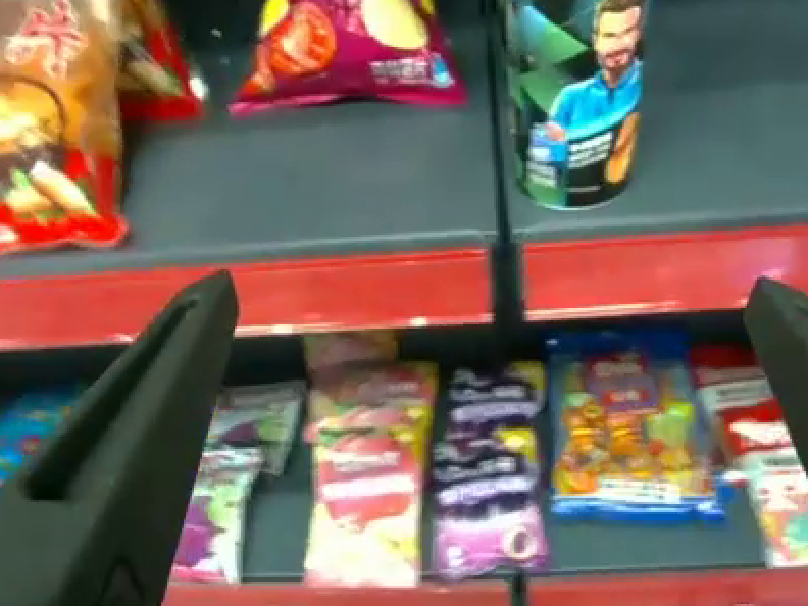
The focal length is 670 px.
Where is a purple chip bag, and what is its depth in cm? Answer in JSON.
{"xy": [490, 539], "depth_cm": 65.7}
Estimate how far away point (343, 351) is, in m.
0.834
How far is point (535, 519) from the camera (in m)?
0.665
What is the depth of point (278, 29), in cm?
44.8
